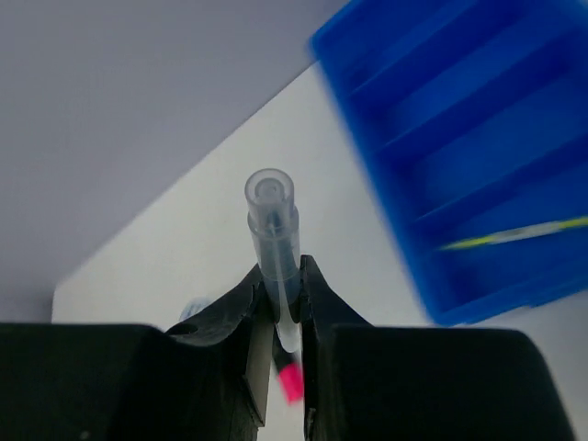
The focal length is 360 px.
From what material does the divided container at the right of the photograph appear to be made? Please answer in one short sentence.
The container appears to be made of plastic.

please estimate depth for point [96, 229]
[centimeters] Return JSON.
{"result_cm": 72.2}

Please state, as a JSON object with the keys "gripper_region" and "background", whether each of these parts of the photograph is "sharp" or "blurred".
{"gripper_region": "sharp", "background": "blurred"}

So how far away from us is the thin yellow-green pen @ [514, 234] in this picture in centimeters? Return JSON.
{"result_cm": 30.0}

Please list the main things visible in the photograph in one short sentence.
The photograph shows a black gripper holding a translucent pen-like object, a blue compartmented tray with a yellow-green stick-like item in it, and a dark item with a pink end on a white surface.

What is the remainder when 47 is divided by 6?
The remainder is 5

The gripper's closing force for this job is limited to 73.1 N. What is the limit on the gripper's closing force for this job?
73.1 N

